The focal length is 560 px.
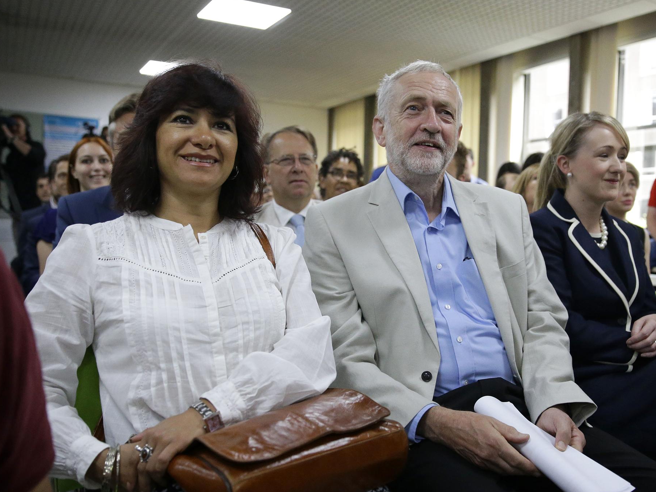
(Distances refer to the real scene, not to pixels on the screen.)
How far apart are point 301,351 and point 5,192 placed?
725 centimetres

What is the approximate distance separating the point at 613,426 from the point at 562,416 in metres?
0.33

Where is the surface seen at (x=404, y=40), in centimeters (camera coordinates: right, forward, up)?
(80, 591, 217)

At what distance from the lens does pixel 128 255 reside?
1250 mm

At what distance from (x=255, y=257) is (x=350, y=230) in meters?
0.38

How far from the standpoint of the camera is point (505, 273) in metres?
1.66

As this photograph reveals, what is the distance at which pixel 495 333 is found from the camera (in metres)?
1.57

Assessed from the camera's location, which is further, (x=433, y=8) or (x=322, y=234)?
(x=433, y=8)

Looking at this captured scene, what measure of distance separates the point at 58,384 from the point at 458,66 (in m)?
6.75

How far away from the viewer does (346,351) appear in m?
1.48

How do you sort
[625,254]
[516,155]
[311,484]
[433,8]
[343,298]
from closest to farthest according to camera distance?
[311,484]
[343,298]
[625,254]
[433,8]
[516,155]

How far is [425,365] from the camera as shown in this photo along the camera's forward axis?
1480mm

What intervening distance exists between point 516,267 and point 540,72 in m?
5.60

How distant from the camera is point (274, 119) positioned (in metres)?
9.28

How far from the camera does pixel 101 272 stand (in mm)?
1207

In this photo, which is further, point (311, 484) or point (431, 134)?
point (431, 134)

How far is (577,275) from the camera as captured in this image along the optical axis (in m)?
1.85

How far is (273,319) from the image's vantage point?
1301 mm

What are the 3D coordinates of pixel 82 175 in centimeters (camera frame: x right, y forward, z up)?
(-118, 267, 34)

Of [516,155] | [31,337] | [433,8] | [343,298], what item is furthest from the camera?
[516,155]

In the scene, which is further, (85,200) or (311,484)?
(85,200)

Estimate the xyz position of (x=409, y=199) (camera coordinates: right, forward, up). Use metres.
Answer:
(0.25, 1.73, 0.14)

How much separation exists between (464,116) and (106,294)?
21.8ft
